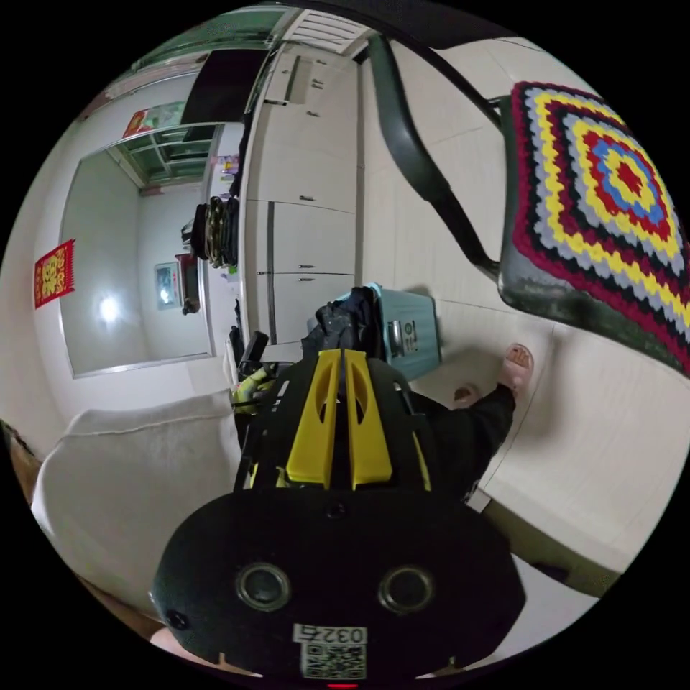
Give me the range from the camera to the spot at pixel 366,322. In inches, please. Estimated at 24.3 inches.
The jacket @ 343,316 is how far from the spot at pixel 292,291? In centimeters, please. About 49.6 centimeters.
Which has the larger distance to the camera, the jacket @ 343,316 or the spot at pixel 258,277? Farther: the spot at pixel 258,277
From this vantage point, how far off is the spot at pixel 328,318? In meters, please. It's about 0.733 meters away.
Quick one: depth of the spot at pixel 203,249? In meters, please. Roughly 0.805 meters.
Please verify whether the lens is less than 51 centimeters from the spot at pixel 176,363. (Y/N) N.
